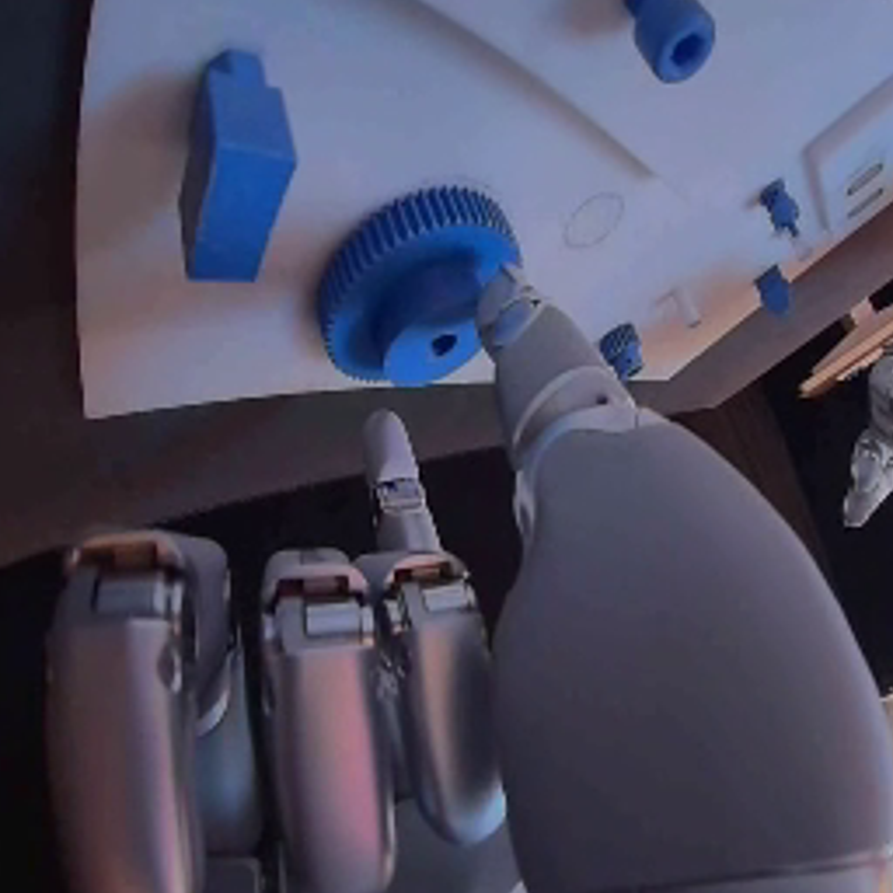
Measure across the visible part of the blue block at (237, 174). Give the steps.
Physical span ≈ 3.1 cm
Edges: (222, 281), (256, 53)
Apparent span = √((256 − 222)² + (281 − 53)²) = 231 px
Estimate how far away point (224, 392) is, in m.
0.128
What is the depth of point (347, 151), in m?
0.084
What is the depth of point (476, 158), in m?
0.103
